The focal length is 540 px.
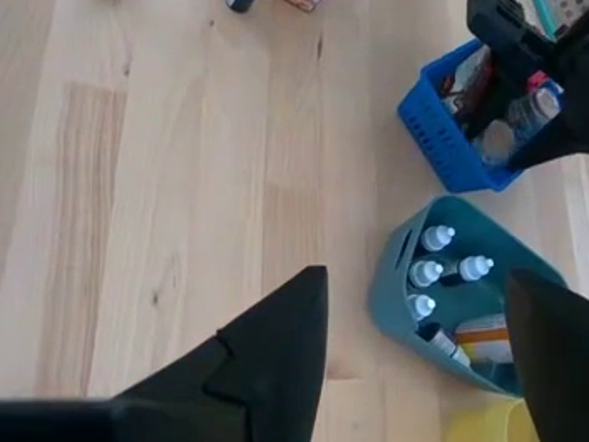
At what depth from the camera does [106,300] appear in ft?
1.052

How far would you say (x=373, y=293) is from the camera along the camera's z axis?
38.6 cm

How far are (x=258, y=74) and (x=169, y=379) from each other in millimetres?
362

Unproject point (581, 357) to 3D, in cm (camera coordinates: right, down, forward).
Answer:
(4.0, 1.9, 7.2)

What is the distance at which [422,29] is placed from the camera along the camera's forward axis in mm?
500

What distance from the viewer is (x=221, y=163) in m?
0.373

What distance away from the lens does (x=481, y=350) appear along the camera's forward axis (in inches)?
15.33

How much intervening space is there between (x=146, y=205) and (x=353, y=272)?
0.149 metres

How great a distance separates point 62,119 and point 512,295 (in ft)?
1.000

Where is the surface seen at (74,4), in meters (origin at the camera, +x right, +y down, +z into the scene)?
(-0.137, -0.137, 0.359)

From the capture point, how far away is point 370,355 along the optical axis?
38.2 centimetres

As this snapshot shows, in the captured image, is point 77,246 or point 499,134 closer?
point 77,246

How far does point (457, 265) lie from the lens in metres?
0.411

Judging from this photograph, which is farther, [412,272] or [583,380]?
[412,272]

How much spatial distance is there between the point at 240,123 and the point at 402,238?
140 mm

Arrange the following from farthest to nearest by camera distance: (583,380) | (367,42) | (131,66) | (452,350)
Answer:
(367,42)
(452,350)
(131,66)
(583,380)

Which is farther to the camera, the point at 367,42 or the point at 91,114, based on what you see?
the point at 367,42

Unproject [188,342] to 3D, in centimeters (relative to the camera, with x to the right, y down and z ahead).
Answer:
(-6.1, 7.1, 33.3)

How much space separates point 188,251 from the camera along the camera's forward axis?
1.140 ft

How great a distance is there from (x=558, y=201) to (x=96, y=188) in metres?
0.425

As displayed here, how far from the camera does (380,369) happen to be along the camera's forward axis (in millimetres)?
383

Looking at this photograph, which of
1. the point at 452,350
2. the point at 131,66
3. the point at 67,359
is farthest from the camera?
the point at 452,350

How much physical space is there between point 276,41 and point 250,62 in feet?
0.110
